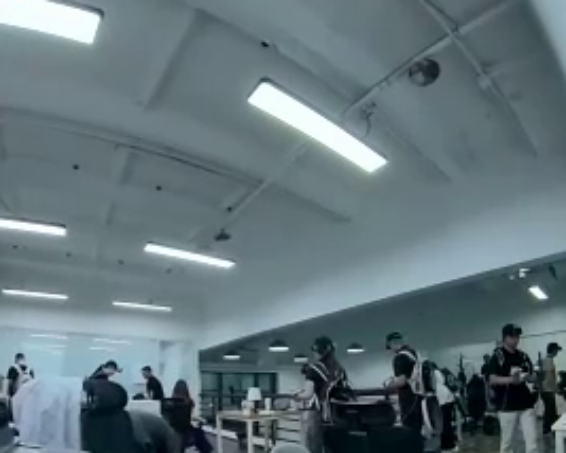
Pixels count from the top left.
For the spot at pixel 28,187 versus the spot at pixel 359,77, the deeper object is the spot at pixel 28,187.
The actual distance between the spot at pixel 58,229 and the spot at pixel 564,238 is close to 4.90 metres.
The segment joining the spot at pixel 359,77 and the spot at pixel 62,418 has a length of 2.70 metres.
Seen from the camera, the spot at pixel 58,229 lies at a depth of 3.18 metres.
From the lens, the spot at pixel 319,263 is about 4.50 metres away.
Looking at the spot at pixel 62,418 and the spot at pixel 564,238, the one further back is the spot at pixel 564,238.
